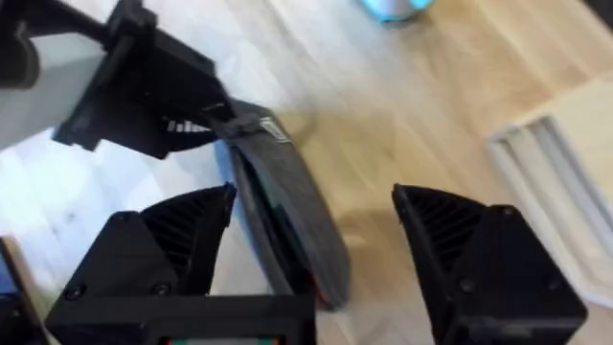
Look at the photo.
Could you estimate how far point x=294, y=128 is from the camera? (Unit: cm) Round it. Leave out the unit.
40
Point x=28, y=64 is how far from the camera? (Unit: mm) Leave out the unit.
164
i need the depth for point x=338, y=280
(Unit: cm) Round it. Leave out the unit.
33
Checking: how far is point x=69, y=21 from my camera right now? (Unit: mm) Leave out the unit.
202
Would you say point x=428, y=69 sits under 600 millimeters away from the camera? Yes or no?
yes
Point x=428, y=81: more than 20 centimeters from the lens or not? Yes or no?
yes
